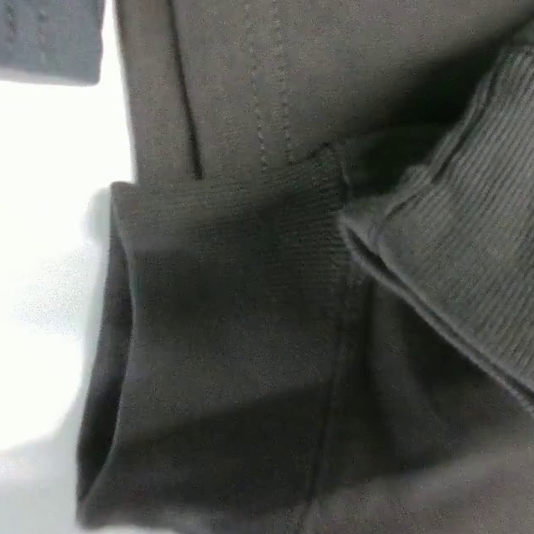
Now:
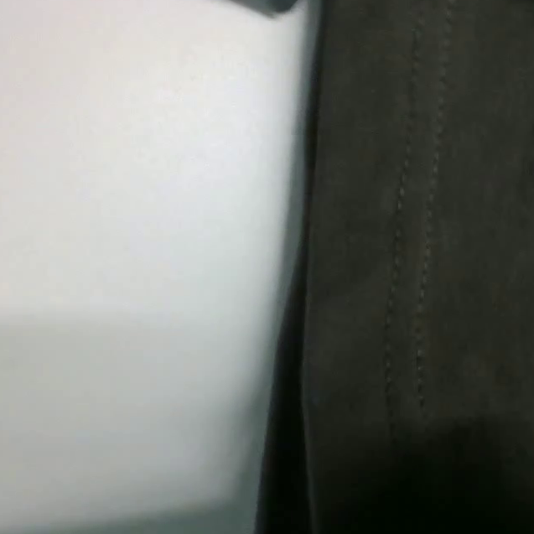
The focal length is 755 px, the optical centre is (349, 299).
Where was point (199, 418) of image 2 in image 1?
[78, 408]
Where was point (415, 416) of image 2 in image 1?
[245, 387]
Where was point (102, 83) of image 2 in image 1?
out of view
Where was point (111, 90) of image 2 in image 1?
out of view
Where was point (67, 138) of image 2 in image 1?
out of view
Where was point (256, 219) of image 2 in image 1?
[87, 248]
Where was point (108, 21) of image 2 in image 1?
out of view
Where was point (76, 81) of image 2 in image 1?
out of view
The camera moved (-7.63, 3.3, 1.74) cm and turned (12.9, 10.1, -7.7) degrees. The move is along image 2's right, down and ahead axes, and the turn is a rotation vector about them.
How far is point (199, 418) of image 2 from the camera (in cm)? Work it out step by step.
In image 1: (78, 408)
Lens distortion: small
With the camera's turn undone = (78, 408) rotated by (-12.9, -10.1, 7.7) degrees = (-133, 555)
Shift in x = -133 - 199 = -332 px
Pixels from centre = -133 - 349 = -482 px
Depth = (focal length * move right - pixels from centre * move ahead) / shift = (755 * (-7.63) - (-482) * 1.74) / (-332) = (-5760.65 - (-838.68)) / (-332) = -4921.97 / (-332) = 14.8 cm
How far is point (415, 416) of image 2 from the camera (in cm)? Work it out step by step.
In image 1: (245, 387)
Lens distortion: small
With the camera's turn undone = (245, 387) rotated by (-12.9, -10.1, 7.7) degrees = (70, 549)
Shift in x = 70 - 415 = -345 px
Pixels from centre = 70 - 349 = -279 px
Depth = (focal length * move right - pixels from centre * move ahead) / shift = (755 * (-7.63) - (-279) * 1.74) / (-345) = (-5760.65 - (-485.46)) / (-345) = -5275.19 / (-345) = 15.3 cm
